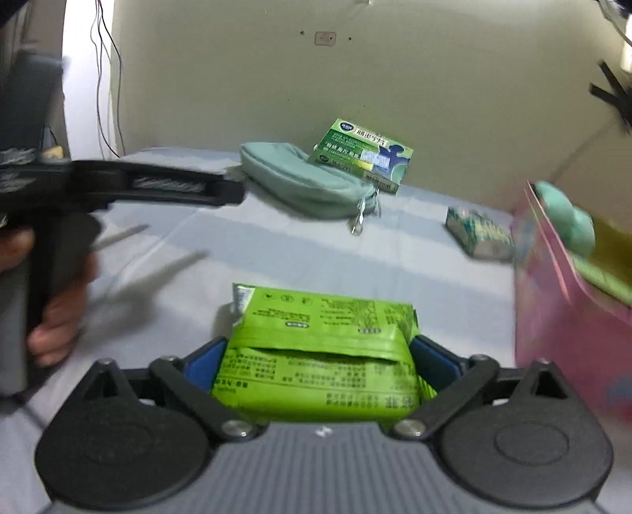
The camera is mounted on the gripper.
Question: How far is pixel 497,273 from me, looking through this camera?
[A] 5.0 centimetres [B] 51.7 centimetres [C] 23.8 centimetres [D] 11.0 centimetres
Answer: C

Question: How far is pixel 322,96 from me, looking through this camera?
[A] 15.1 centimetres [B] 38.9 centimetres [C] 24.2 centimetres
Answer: B

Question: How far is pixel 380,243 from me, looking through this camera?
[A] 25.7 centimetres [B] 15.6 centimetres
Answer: A

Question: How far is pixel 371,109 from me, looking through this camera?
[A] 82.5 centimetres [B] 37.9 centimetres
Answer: B

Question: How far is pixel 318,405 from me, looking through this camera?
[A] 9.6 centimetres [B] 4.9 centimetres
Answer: A

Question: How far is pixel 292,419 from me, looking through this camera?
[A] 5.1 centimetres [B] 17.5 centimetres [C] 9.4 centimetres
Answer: C

